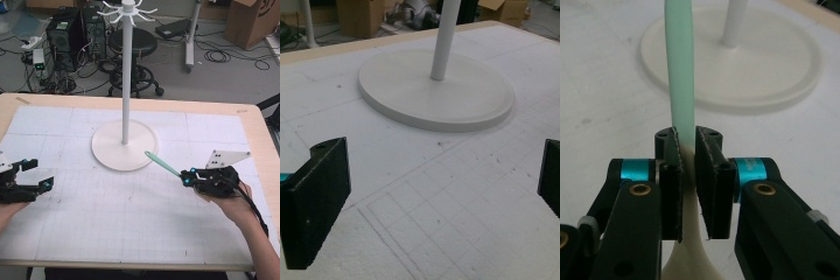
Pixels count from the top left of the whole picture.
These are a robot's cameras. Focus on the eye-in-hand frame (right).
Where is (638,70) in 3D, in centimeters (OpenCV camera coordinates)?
(-6.9, -7.8, 27.8)

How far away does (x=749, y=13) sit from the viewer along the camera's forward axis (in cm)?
36.0

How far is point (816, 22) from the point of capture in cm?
38.0

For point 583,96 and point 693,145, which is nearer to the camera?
point 693,145

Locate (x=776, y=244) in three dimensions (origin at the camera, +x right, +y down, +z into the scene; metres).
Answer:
(0.016, 0.022, 0.056)

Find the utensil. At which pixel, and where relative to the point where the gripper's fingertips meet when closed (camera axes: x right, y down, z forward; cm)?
(679, 76), offset (0.1, -3.1, -1.3)

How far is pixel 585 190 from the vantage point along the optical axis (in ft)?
0.595

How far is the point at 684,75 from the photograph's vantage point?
100mm

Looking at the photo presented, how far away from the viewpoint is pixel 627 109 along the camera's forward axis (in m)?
0.239

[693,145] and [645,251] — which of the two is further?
[693,145]

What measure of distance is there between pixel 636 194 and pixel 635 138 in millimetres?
160

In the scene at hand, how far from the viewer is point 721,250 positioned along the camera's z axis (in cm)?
16.9

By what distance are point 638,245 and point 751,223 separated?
0.031m

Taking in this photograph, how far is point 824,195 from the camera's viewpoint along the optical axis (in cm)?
20.5

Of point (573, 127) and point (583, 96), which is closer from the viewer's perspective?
point (573, 127)

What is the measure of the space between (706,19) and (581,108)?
209mm

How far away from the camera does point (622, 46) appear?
0.307 metres

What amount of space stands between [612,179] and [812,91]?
256 mm
